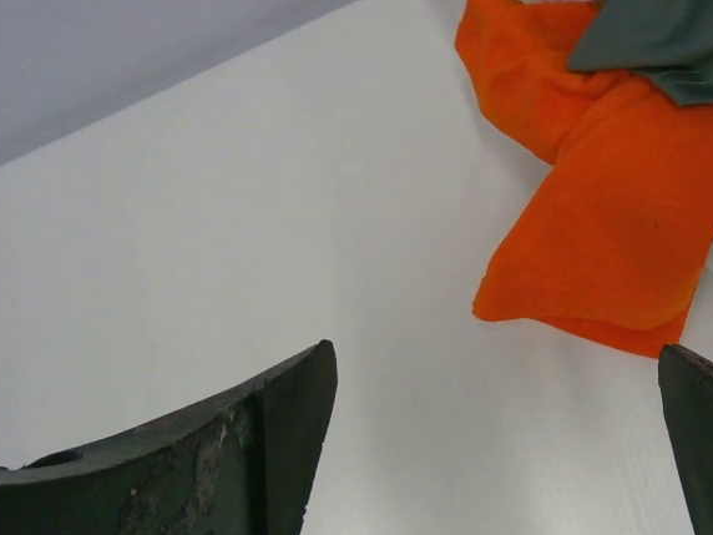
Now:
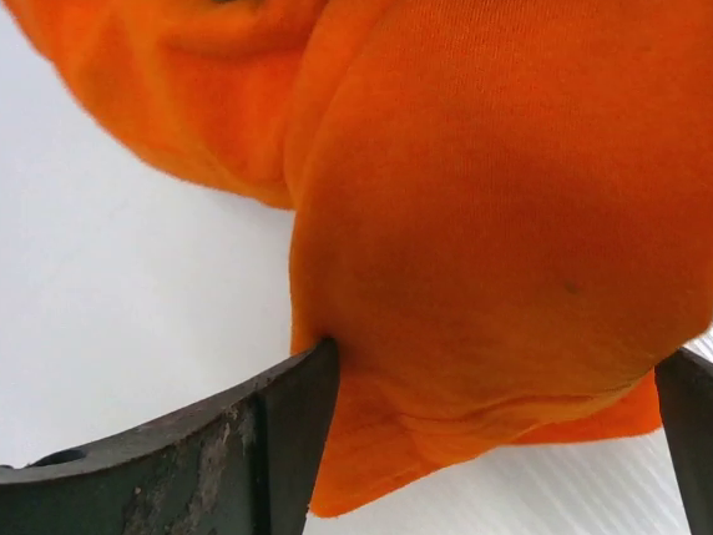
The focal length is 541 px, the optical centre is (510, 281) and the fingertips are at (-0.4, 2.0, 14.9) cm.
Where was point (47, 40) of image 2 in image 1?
[485, 59]
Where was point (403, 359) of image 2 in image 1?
[546, 263]
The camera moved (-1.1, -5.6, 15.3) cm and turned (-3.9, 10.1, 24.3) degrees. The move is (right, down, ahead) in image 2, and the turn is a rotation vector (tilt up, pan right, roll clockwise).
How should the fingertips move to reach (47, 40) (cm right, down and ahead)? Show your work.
Match in image 1: (485, 59)
Lens distortion: small
Corrected for the turn = (485, 59) rotated by (3.9, -10.1, -24.3) degrees = (283, 59)
Shift in x = 283 − 47 = 236 px
Pixels from centre = 283 − 510 = -227 px
Depth = (focal length × move right − pixels from centre × move ahead) ÷ shift = (541 × (-1.1) − (-227) × 15.3) ÷ 236 = (-595.1 − (-3473.1)) ÷ 236 = 2878 ÷ 236 = 12.2 cm
Right of the camera ≈ -10.6 cm
Down from the camera ≈ -5.5 cm
Offset = (right, down, depth) − fingertips = (-10.6, -5.5, 12.2) − (-0.4, 2.0, 14.9) = (-10.2, -7.5, -2.7) cm
Between the fingers? no
